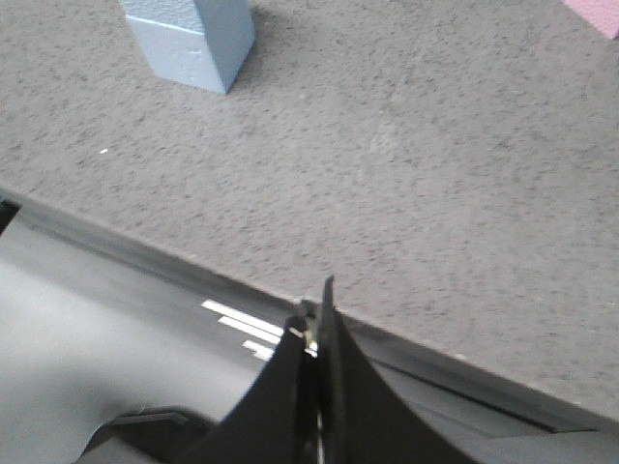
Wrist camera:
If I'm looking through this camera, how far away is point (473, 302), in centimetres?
28.0
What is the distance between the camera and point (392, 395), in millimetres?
78
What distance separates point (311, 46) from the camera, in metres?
0.371
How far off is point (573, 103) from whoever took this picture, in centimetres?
33.0
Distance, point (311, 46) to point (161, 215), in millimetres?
174
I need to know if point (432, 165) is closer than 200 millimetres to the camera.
No
